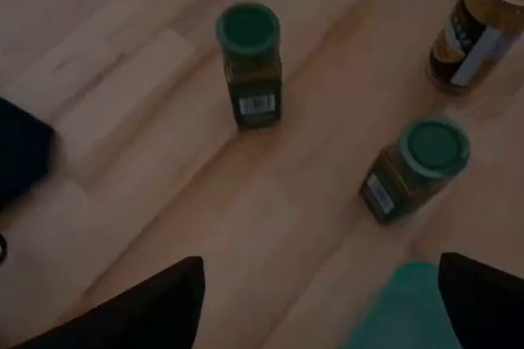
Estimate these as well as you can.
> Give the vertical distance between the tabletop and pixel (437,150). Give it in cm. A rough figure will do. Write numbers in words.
eleven centimetres
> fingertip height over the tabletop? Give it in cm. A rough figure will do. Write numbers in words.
twenty-one centimetres
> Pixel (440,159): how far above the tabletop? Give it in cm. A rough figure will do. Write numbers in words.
eleven centimetres
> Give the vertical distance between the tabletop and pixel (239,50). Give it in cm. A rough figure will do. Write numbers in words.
eleven centimetres
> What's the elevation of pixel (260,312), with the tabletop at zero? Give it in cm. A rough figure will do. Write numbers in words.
zero centimetres
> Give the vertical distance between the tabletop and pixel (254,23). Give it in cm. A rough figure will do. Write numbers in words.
eleven centimetres
